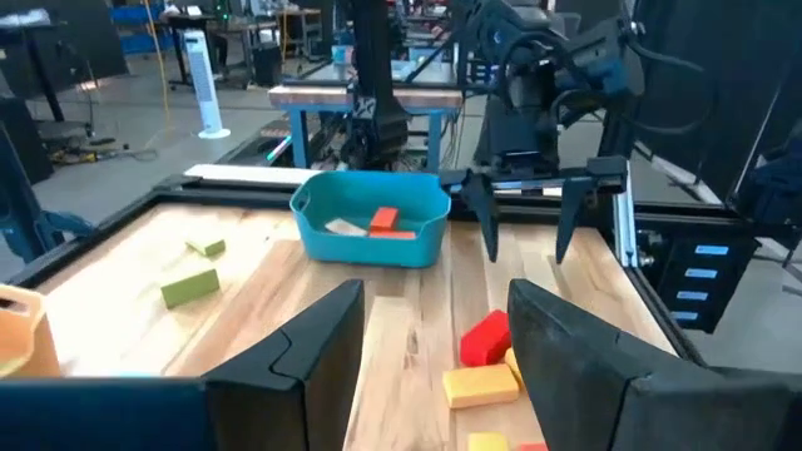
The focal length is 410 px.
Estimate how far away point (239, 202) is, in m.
0.68
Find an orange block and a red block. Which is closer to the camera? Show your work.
Orange block: at (385, 218), depth ≈ 58.6 cm
Red block: at (485, 342), depth ≈ 37.6 cm
Depths: 37.6 < 58.6
Answer: red block
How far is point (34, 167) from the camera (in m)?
2.81
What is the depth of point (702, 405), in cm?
4.7
